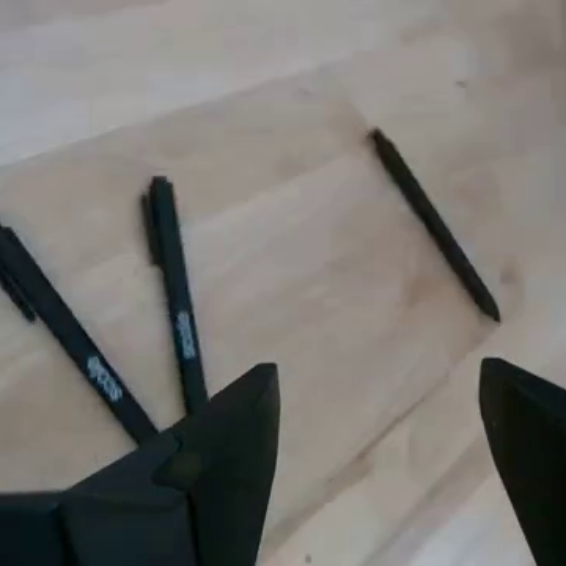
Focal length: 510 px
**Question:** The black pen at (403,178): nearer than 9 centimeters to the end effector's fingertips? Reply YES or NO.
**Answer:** NO

